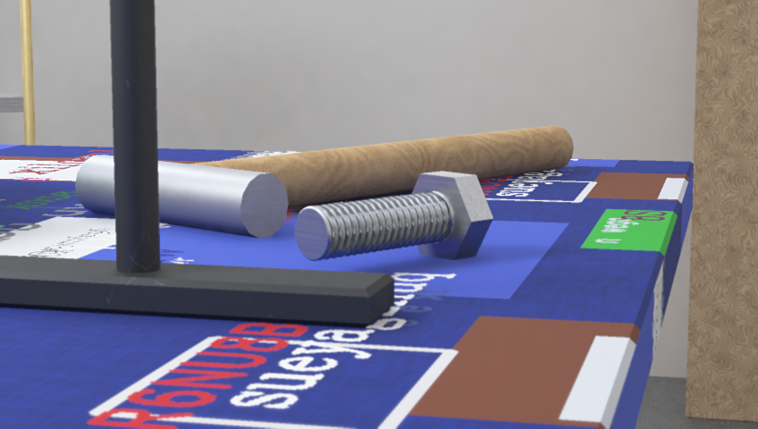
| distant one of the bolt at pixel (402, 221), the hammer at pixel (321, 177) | hammer |
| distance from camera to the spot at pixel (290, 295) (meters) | 0.4 |
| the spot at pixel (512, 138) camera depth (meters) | 0.8 |
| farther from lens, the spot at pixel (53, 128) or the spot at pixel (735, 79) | spot at pixel (53, 128) |
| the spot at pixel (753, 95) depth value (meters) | 2.5 |
